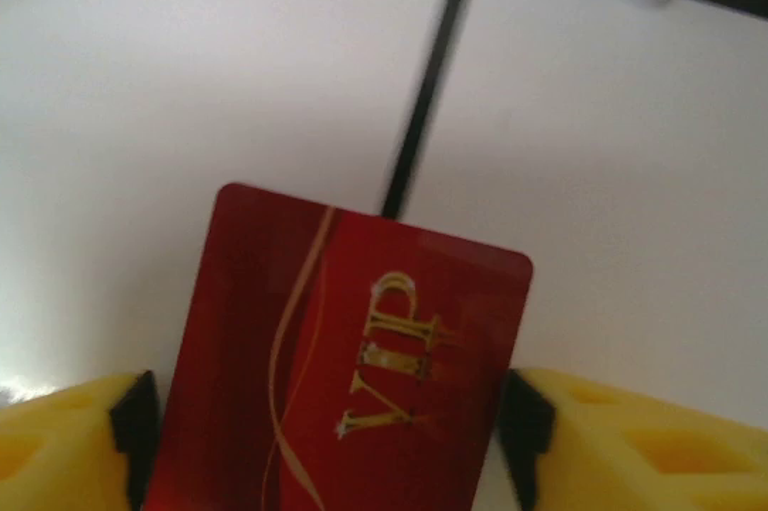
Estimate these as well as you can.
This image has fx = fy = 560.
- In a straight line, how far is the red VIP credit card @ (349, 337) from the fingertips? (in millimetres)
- roughly 12 mm
